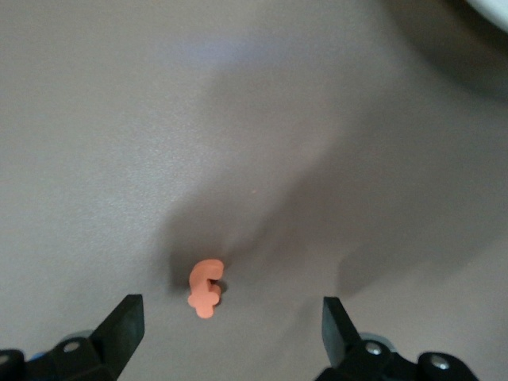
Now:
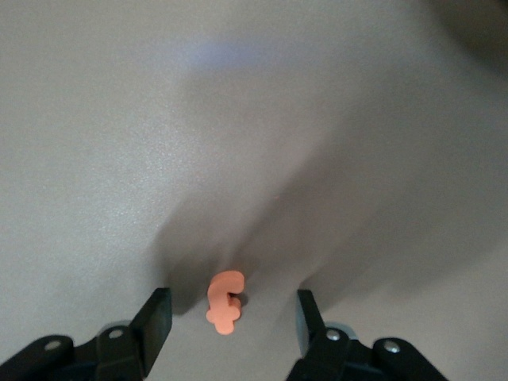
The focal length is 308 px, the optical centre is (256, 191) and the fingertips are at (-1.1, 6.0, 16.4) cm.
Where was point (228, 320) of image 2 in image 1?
[208, 305]
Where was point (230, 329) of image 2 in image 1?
[210, 313]
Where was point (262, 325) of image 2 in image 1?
[241, 310]
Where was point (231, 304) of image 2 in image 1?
[211, 290]
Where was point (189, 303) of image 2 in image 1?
[174, 289]
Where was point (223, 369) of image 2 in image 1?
[204, 352]
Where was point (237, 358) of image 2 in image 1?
[217, 342]
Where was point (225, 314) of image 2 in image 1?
[205, 299]
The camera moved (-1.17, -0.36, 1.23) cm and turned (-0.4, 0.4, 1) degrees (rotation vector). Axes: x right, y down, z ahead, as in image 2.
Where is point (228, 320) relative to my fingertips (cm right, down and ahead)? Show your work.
In image 1: (208, 305)
Lens distortion: small
With the camera's turn undone = (208, 305) rotated by (0.4, -0.4, -1) degrees = (208, 304)
Shift in x = 208 - 228 = -20 px
Pixels from centre = 208 - 256 = -48 px
Depth = (focal length · move right - pixels from centre · move ahead) / shift = (308 · (-1.17) - (-48) · 1.23) / (-20) = (-360.36 - (-59.04)) / (-20) = -301.32 / (-20) = 15.1 cm
Right of the camera = (x - centre x) · depth / focal length = (228 - 256) · 15.1 / 308 = -1.4 cm
Down from the camera = (y - centre y) · depth / focal length = (320 - 191) · 15.1 / 308 = 6.3 cm
From the fingertips = (right, down, depth) - fingertips = (-1.4, 6.3, 15.1) - (-1.1, 6.0, 16.4) = (-0.3, 0.3, -1.3) cm
Would the fingertips close on that exact spot? yes
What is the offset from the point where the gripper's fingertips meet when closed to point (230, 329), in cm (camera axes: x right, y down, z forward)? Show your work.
In image 1: (210, 313)
Lens distortion: small
With the camera's turn undone = (210, 313) rotated by (0.4, -0.4, -1) degrees = (210, 311)
Shift in x = 210 - 230 = -20 px
Pixels from centre = 210 - 256 = -46 px
Depth = (focal length · move right - pixels from centre · move ahead) / shift = (308 · (-1.17) - (-46) · 1.23) / (-20) = (-360.36 - (-56.58)) / (-20) = -303.78 / (-20) = 15.2 cm
Right of the camera = (x - centre x) · depth / focal length = (230 - 256) · 15.2 / 308 = -1.3 cm
Down from the camera = (y - centre y) · depth / focal length = (329 - 191) · 15.2 / 308 = 6.8 cm
From the fingertips = (right, down, depth) - fingertips = (-1.3, 6.8, 15.2) - (-1.1, 6.0, 16.4) = (-0.2, 0.8, -1.2) cm
Would the fingertips close on that exact spot? yes
